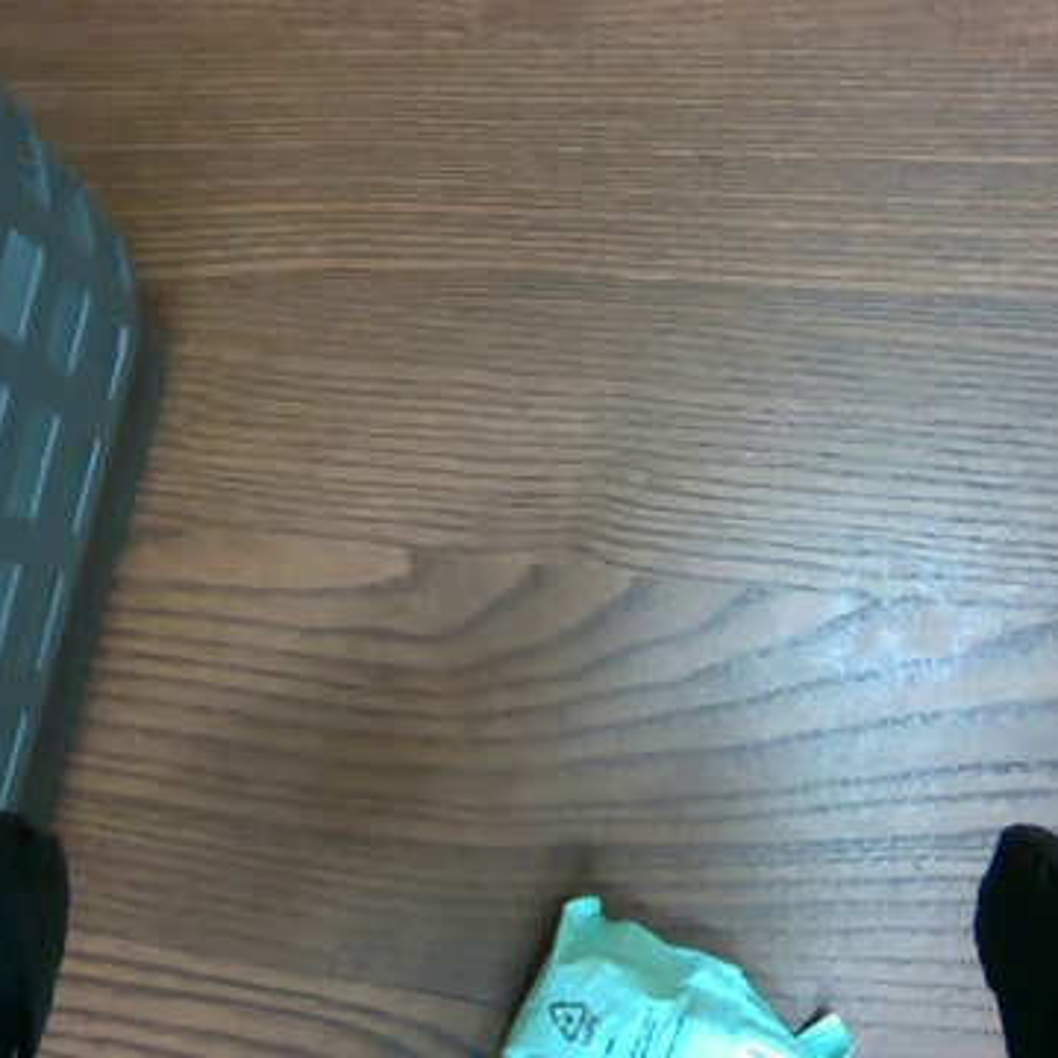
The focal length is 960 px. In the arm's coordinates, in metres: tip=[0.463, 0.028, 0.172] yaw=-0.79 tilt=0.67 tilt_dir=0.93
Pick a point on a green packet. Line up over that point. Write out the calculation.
Green packet: at (633, 997)
Spot straight below the gripper: (584, 777)
Offset right in the image ≈ 0.013 m
Offset up in the image ≈ -0.051 m
Image right, in the arm's axes = (cos(yaw), sin(yaw)) = (cos(-0.79), sin(-0.79)) = (0.704, -0.710)
Image up, in the arm's axes = (-sin(yaw), cos(yaw)) = (0.710, 0.704)
Move = offset right · image right + offset up · image up = 0.013 · (0.704, -0.710) + (-0.051) · (0.710, 0.704) = (-0.027, -0.045) m
Target = tip + move = (0.463, 0.028) + (-0.027, -0.045) = (0.436, -0.017) m
Distance to move = √((-0.027)² + (-0.045)²) = 0.052 m
Lined up already (within 0.02 m)? 0.052 ≥ 0.02, so no
